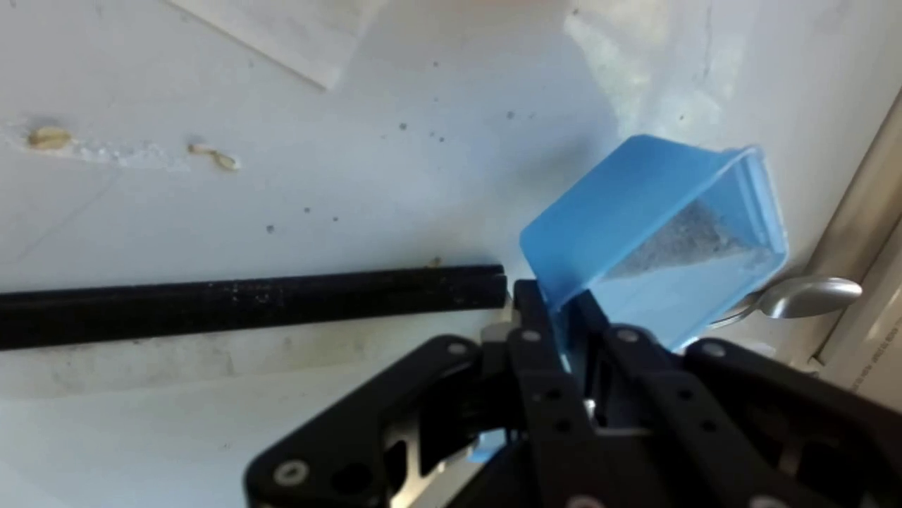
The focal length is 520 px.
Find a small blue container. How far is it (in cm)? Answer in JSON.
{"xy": [631, 197], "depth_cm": 15.5}
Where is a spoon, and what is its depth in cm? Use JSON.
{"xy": [810, 297], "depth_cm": 28.3}
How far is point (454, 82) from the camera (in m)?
0.162
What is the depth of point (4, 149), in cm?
13.7
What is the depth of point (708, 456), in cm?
7.9
